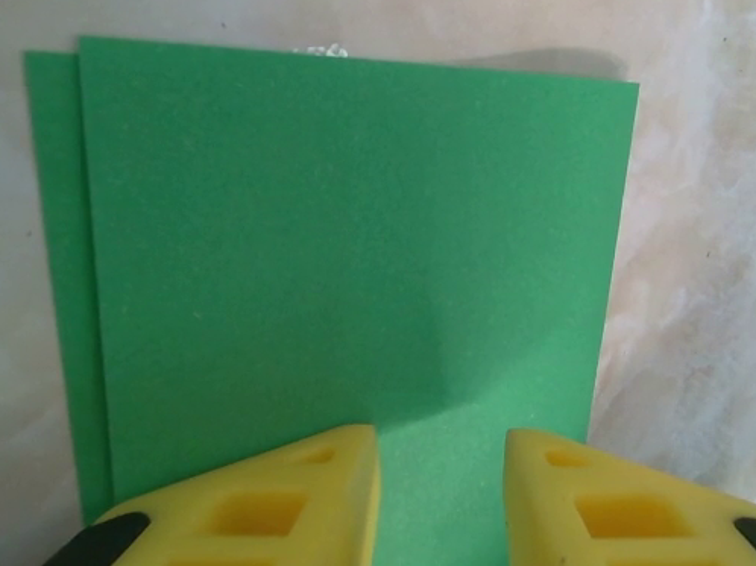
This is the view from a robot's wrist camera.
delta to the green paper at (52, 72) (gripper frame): Left by 36 millimetres, up by 62 millimetres and back by 13 millimetres
